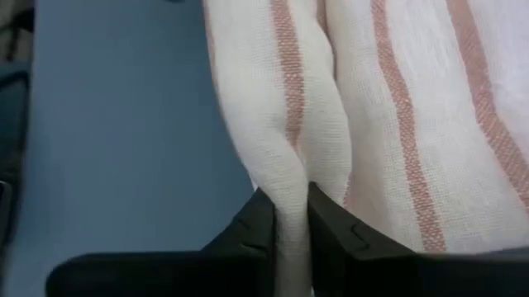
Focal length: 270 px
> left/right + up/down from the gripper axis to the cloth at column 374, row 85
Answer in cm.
right 4.2; up 3.9
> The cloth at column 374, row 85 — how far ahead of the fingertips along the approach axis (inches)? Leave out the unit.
1.5
